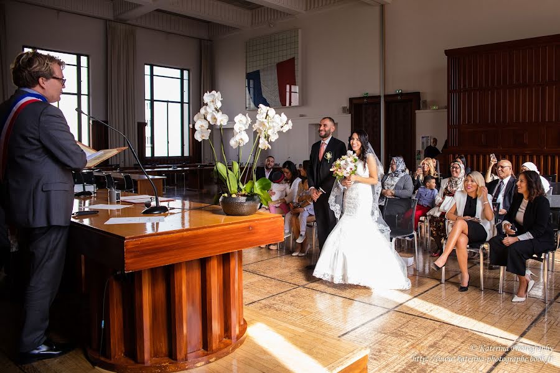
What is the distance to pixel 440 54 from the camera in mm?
11789

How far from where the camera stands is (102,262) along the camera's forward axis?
235 cm

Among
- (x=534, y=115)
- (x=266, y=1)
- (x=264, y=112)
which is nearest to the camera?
(x=264, y=112)

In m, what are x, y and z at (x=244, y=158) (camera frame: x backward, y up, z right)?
(-16.81, 0.96, -1.22)

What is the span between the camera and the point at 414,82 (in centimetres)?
1232

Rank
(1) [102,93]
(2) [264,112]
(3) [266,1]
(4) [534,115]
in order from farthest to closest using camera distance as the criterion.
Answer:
(1) [102,93]
(3) [266,1]
(4) [534,115]
(2) [264,112]

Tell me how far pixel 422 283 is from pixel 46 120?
12.4 feet

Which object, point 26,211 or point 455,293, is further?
point 455,293

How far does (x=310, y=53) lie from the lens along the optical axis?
1475 centimetres

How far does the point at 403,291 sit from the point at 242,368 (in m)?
2.55

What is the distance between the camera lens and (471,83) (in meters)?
10.4

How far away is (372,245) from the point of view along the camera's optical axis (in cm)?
476

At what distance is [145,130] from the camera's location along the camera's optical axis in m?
16.9

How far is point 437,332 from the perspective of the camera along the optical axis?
3.60 meters

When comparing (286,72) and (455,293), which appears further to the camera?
(286,72)

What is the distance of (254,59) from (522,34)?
8.61 metres

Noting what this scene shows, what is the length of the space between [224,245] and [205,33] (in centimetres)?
1681

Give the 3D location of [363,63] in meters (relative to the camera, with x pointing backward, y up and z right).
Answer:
(-13.35, 3.40, 2.28)

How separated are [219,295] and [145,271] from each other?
1.50ft

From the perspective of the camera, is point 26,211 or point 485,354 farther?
point 485,354

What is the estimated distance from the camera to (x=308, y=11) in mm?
14500

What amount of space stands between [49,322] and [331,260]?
265 centimetres

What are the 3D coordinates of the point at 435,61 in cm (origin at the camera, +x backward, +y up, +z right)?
(-1190, 306, 382)
